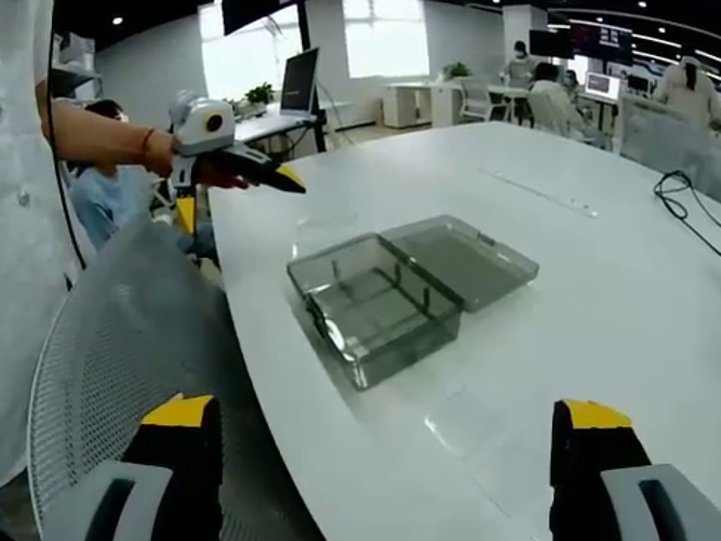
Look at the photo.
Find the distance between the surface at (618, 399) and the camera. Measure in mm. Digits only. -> 184
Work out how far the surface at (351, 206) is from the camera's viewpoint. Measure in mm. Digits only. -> 554
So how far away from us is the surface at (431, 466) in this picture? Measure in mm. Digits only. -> 187
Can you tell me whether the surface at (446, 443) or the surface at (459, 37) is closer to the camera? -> surface at (446, 443)
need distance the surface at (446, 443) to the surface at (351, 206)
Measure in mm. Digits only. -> 437
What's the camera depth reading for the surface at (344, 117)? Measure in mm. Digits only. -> 4745
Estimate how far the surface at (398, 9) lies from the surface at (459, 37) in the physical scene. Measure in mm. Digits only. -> 1366
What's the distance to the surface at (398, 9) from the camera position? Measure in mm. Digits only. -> 4044
